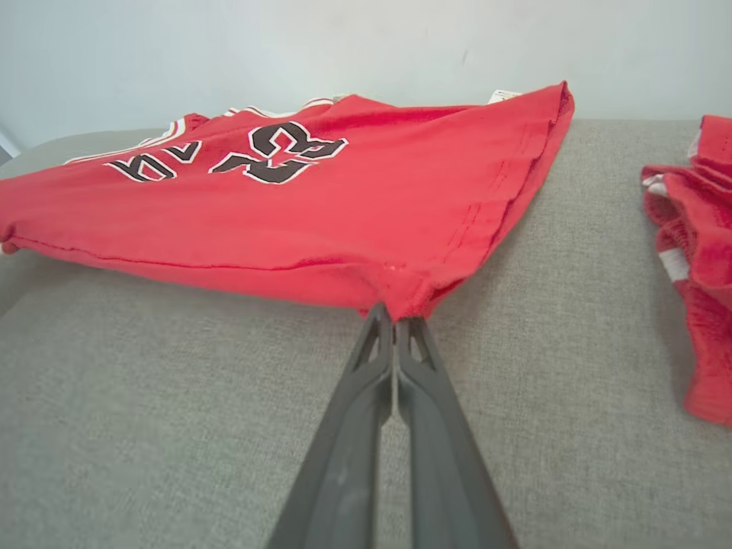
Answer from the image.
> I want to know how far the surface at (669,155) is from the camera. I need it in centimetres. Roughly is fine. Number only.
21
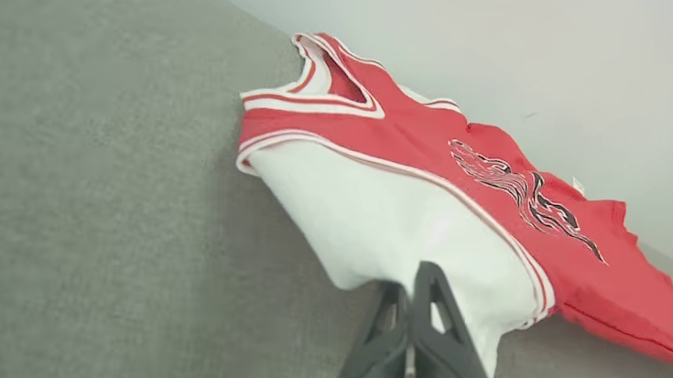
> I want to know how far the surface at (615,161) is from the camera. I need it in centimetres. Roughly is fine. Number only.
58
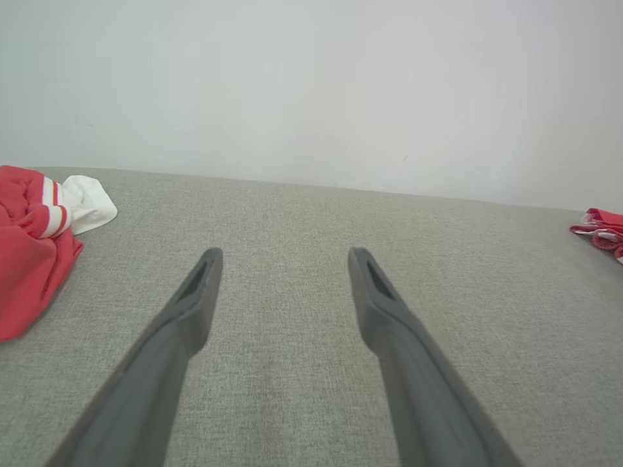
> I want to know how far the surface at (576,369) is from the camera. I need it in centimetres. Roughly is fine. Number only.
24
